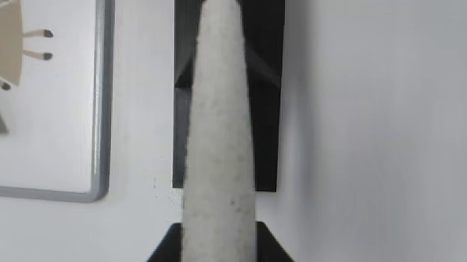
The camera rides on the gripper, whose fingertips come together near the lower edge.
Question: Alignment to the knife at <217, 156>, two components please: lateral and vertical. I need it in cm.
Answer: The move is 0.1 centimeters to the left and 4.0 centimeters up.

